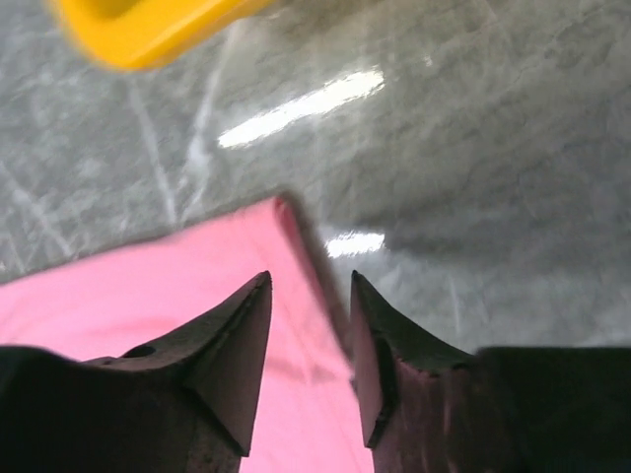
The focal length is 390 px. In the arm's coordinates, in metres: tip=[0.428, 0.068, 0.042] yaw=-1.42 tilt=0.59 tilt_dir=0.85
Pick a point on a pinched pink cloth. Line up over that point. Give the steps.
Pinched pink cloth: pixel (97, 305)
Spot straight below the gripper: (337, 251)
Error right in the image ≈ -0.170 m
Error up in the image ≈ -0.072 m
Image right, in the arm's axes = (cos(yaw), sin(yaw)) = (cos(-1.42), sin(-1.42)) = (0.150, -0.989)
Image up, in the arm's axes = (-sin(yaw), cos(yaw)) = (0.989, 0.150)
Move = error right × image right + error up × image up = -0.170 × (0.150, -0.989) + (-0.072) × (0.989, 0.150) = (-0.097, 0.157) m
New position = tip + move = (0.428, 0.068) + (-0.097, 0.157) = (0.331, 0.225) m
Distance to move = √((-0.097)² + 0.157²) = 0.185 m
Lined up before moving (within 0.02 m)? 0.185 ≥ 0.02, so no
